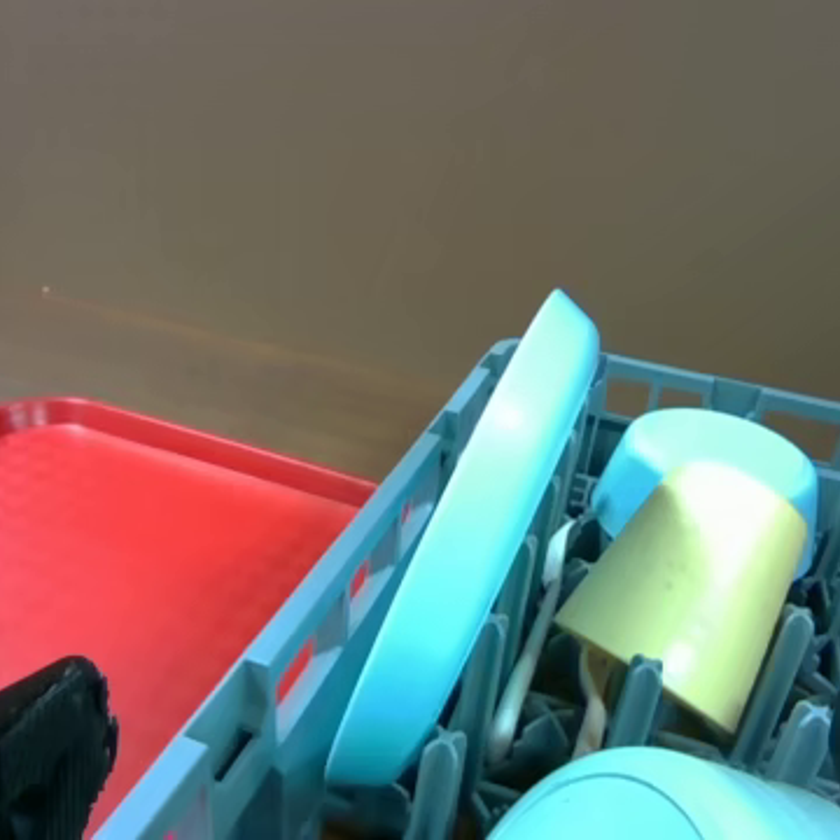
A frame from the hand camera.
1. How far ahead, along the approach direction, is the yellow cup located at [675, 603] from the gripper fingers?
Around 139 millimetres to go.
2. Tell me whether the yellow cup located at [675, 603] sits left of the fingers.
no
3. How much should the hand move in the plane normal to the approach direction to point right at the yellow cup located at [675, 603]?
Shift 70 millimetres right and 95 millimetres down.
